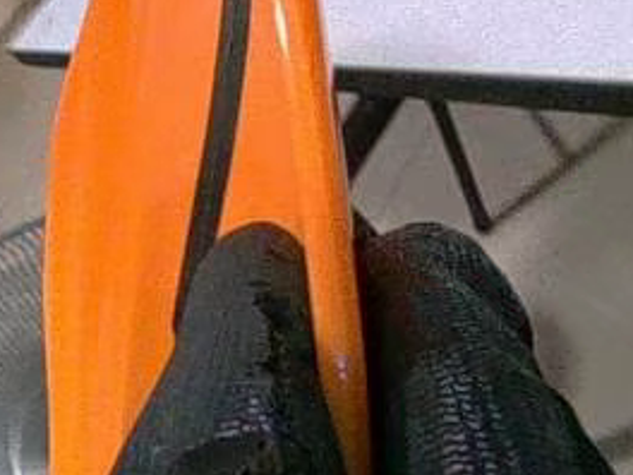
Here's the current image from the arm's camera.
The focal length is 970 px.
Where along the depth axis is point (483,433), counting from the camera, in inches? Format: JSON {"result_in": 2.6}
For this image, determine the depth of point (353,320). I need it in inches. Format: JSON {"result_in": 2.9}
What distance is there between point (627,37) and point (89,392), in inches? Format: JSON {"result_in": 6.8}
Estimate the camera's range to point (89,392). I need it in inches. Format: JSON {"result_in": 9.0}
